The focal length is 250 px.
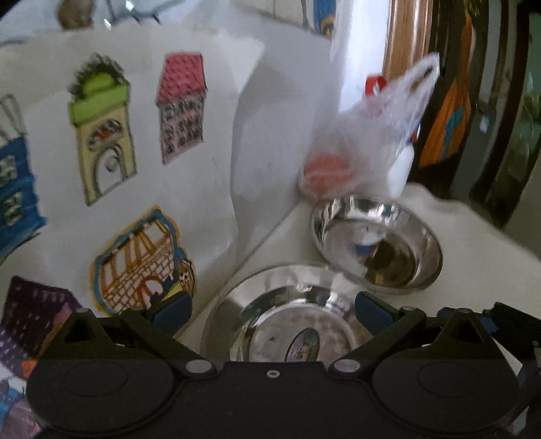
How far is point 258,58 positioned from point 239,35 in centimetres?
3.3

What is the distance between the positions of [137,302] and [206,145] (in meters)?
0.118

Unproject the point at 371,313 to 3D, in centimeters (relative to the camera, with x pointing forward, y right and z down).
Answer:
(11.7, 5.0, 4.1)

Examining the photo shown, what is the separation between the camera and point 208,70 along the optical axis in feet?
0.422

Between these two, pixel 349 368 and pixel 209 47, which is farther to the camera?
pixel 209 47

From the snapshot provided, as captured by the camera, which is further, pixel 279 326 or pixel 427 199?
pixel 427 199

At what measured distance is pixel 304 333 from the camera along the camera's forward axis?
21.4cm

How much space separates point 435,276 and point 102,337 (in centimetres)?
28.7

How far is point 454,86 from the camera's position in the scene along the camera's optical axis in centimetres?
60.5

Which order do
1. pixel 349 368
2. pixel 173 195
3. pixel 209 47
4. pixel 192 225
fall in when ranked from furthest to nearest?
1. pixel 192 225
2. pixel 173 195
3. pixel 209 47
4. pixel 349 368

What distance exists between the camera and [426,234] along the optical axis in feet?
0.947

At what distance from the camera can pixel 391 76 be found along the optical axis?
1.150 feet

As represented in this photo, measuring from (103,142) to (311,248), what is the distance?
0.248 m

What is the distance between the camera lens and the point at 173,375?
53 millimetres

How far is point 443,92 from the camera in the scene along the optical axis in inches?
22.33

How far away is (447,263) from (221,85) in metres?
0.344

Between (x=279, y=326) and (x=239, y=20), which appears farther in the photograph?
(x=279, y=326)

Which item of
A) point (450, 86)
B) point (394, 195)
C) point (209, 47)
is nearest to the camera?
point (209, 47)

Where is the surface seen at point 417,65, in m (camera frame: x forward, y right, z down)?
(0.228, 0.183, -0.213)

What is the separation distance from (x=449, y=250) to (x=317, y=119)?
0.278 m

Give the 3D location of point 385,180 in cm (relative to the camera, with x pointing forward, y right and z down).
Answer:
(35.9, 17.5, -8.2)

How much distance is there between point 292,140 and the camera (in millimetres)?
289

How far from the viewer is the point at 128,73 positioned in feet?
0.285
